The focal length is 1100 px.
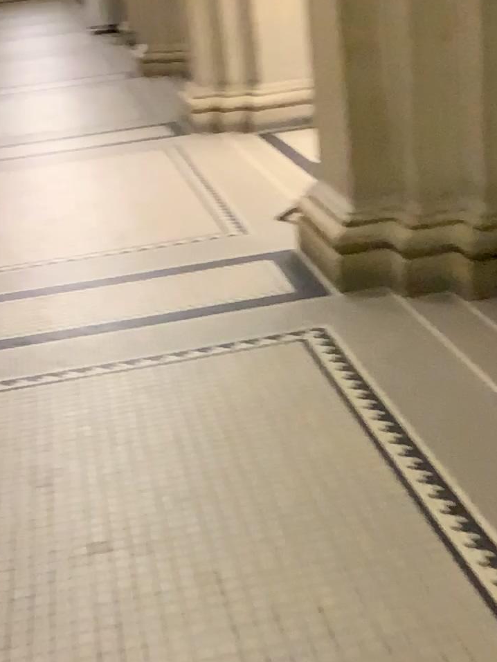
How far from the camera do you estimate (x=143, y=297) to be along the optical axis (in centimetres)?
431

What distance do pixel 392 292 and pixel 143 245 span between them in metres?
1.47

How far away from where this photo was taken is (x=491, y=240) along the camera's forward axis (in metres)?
3.83

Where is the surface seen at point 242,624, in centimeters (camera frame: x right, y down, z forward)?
(-1, 57, 210)

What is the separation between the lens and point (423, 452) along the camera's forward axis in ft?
8.96

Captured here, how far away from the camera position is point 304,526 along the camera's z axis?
2447mm

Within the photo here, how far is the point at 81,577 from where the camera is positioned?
2339 millimetres

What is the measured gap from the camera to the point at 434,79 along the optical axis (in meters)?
3.81

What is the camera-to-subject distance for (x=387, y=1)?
381 cm

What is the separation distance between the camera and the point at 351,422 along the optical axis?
2962mm

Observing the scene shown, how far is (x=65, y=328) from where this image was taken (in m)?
4.05

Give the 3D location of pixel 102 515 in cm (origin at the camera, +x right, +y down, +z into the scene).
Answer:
(-35, 44, 261)

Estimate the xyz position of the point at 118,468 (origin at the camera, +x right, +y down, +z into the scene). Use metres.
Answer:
(-0.34, 0.36, 2.85)
